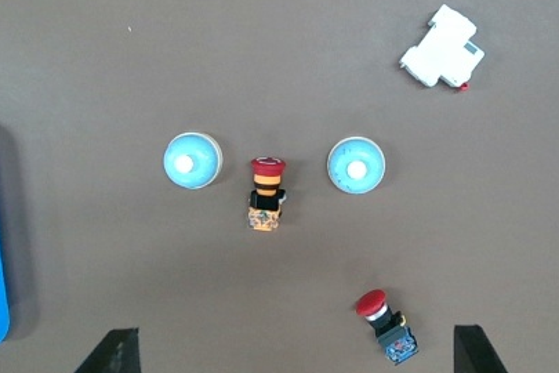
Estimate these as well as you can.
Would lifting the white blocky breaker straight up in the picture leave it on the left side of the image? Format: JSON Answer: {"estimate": "no"}
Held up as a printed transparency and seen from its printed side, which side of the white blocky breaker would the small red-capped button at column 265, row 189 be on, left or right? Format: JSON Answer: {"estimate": "left"}
